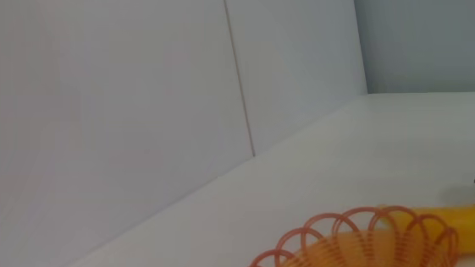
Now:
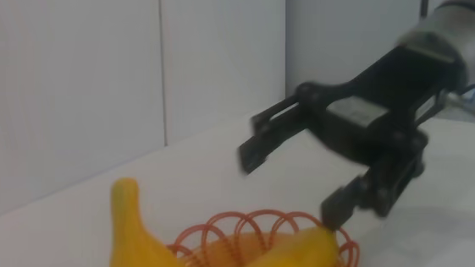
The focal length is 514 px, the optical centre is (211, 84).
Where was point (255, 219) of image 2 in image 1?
[350, 217]
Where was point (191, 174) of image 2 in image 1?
[282, 181]
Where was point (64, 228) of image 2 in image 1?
[173, 244]
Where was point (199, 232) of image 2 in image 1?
[298, 236]
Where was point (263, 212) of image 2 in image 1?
[358, 210]
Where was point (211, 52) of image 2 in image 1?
[284, 60]
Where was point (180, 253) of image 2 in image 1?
[283, 257]
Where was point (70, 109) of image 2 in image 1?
[161, 134]
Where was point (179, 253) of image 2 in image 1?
[282, 257]
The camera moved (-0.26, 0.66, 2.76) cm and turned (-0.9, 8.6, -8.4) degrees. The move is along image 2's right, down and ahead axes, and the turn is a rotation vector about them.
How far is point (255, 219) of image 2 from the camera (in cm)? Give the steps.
In image 1: (350, 217)
Lens distortion: small
Without the rotation = (350, 217) rotated by (0.9, -8.6, 8.4) degrees = (250, 218)
Parallax in x = 250 - 255 = -5 px, too small to triangulate
Estimated depth: about 49.2 cm
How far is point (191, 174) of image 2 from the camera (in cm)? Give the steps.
In image 1: (282, 181)
Lens distortion: small
Without the rotation = (282, 181) rotated by (0.9, -8.6, 8.4) degrees = (190, 176)
Parallax in y = 176 - 174 = 2 px, too small to triangulate
Estimated depth: about 61.3 cm
